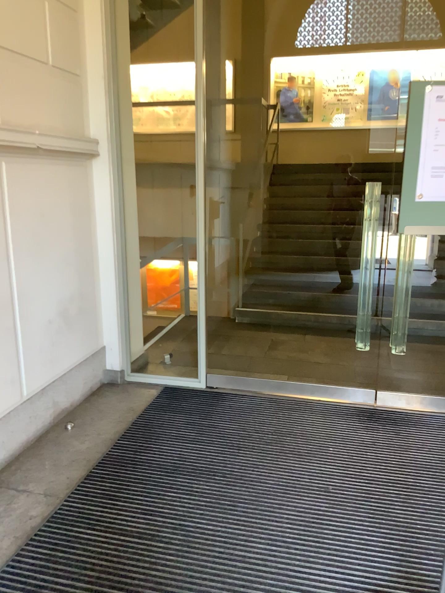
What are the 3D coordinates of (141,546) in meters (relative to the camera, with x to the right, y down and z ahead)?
(-0.34, 1.10, 2.14)

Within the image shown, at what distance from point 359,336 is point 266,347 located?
4.57 ft

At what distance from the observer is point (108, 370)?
12.7 ft

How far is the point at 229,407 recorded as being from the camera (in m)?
3.44

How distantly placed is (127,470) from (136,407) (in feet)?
2.53

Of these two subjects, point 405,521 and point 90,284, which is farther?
point 90,284

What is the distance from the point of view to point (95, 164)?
3.56m

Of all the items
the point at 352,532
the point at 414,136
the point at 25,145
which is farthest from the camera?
the point at 25,145

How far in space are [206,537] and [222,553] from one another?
12cm

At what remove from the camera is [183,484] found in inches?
101

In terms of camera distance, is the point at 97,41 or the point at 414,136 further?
the point at 97,41

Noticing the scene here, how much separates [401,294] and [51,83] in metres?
2.56

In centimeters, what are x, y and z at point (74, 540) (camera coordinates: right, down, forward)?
(-65, 109, 218)

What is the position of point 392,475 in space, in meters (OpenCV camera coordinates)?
(0.91, 0.99, 2.66)

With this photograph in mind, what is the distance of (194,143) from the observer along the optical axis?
339 cm

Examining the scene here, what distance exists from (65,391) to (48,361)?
0.32m

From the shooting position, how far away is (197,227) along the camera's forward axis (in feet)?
11.4

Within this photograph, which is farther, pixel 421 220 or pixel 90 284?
pixel 90 284

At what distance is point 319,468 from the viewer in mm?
2723

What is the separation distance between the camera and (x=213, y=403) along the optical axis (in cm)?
351

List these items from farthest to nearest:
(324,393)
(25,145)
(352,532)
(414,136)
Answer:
(324,393)
(25,145)
(352,532)
(414,136)

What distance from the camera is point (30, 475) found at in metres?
2.65

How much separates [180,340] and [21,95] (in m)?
2.79
